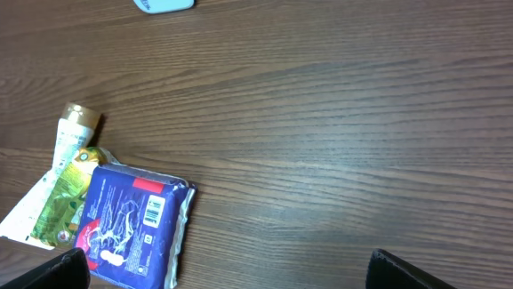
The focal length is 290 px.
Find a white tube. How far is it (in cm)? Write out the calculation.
Position in the image: (79, 119)
Edges: (22, 241), (72, 104)
Span in pixels = sqrt((72 - 22)^2 + (241 - 104)^2) = 146 px
Actual span: about 20.6 cm
Depth = focal length * actual span / span in pixels = 290 * 20.6 / 146 = 40.9 cm
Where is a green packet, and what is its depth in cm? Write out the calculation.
Position in the image: (55, 228)
Edges: (46, 244), (98, 147)
Span in pixels = sqrt((98 - 46)^2 + (244 - 147)^2) = 110 px
Actual span: about 13.3 cm
Depth = focal length * actual span / span in pixels = 290 * 13.3 / 110 = 35.1 cm
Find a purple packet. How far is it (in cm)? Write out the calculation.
Position in the image: (138, 201)
Edges: (120, 286), (146, 171)
Span in pixels = sqrt((146 - 120)^2 + (286 - 171)^2) = 118 px
Actual span: about 12.9 cm
Depth = focal length * actual span / span in pixels = 290 * 12.9 / 118 = 31.7 cm
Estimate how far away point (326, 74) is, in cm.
33.8
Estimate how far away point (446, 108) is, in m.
0.295
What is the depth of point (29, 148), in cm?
46.7
